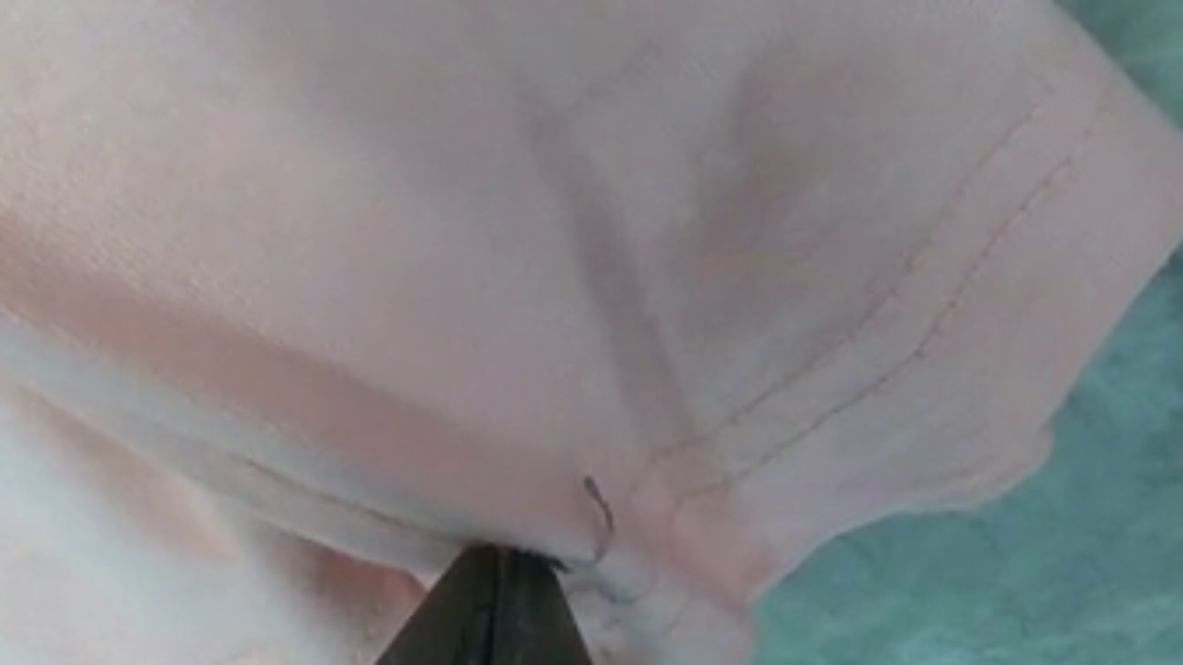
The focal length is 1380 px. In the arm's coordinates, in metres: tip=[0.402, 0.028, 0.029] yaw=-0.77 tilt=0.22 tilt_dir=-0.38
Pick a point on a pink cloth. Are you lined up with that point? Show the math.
Pink cloth: pixel (120, 113)
Where the gripper would land: (478, 483)
Error right in the image ≈ -0.027 m
Error up in the image ≈ 0.062 m
Image right, in the arm's axes = (cos(yaw), sin(yaw)) = (cos(-0.77), sin(-0.77)) = (0.718, -0.696)
Image up, in the arm's axes = (-sin(yaw), cos(yaw)) = (0.696, 0.718)
Move = error right × image right + error up × image up = -0.027 × (0.718, -0.696) + 0.062 × (0.696, 0.718) = (0.024, 0.063) m
Goal = tip + move = (0.402, 0.028) + (0.024, 0.063) = (0.426, 0.091) m
Distance to move = √(0.024² + 0.063²) = 0.067 m
Lined up (within 0.02 m)? 0.067 ≥ 0.02, so no
